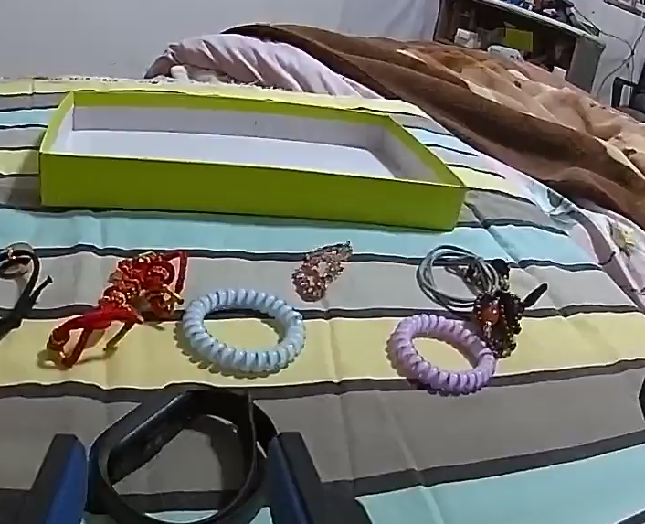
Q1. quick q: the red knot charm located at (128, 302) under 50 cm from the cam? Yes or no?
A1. Yes.

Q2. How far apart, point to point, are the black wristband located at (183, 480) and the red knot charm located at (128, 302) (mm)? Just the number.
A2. 100

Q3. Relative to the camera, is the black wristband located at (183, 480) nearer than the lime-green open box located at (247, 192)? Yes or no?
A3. Yes.

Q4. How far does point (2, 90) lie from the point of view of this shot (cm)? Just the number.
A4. 48.7

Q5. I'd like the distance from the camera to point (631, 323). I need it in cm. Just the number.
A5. 34.4

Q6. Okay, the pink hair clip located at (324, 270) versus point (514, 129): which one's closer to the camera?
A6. pink hair clip located at (324, 270)

